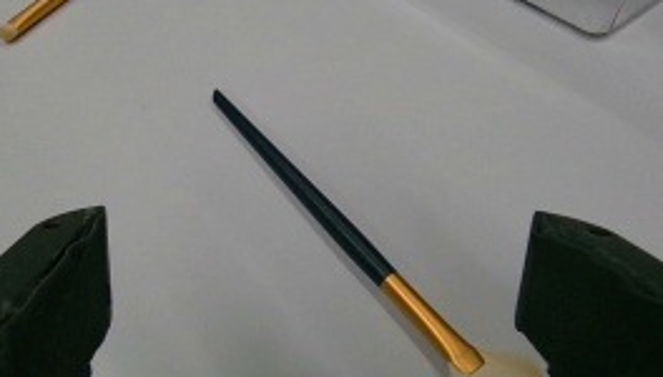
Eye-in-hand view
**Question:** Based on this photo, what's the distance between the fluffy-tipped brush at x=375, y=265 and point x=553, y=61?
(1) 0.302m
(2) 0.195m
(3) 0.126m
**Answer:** 3

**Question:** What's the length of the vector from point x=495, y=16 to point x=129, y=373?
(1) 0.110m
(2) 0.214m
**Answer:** 2

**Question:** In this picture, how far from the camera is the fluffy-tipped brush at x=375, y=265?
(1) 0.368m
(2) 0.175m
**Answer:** 2

